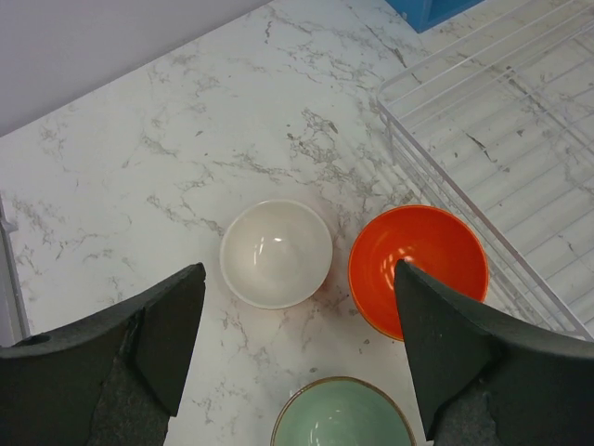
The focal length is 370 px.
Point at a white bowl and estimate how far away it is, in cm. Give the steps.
Pixel: (277, 245)
Edge pixels: (236, 294), (316, 215)
Apparent size = sqrt((316 - 236)^2 + (294 - 215)^2) = 112 px
Actual size ≈ 11.5 cm
Depth = focal length * actual size / apparent size = 370 * 11.5 / 112 = 38.0 cm
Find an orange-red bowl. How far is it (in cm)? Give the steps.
Pixel: (425, 236)
Edge pixels: (352, 295), (476, 236)
Apparent size = sqrt((476 - 352)^2 + (295 - 236)^2) = 137 px
Actual size ≈ 11.3 cm
Depth = focal length * actual size / apparent size = 370 * 11.3 / 137 = 30.5 cm
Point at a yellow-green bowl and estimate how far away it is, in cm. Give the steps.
Pixel: (343, 411)
Edge pixels: (281, 411), (400, 411)
Apparent size = 400 - 281 = 119 px
Actual size ≈ 10.0 cm
Depth = focal length * actual size / apparent size = 370 * 10.0 / 119 = 31.1 cm
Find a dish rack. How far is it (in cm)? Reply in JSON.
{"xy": [487, 120], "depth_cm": 45.9}
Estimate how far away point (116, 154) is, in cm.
51.1
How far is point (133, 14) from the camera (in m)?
0.508
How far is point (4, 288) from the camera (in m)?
0.475
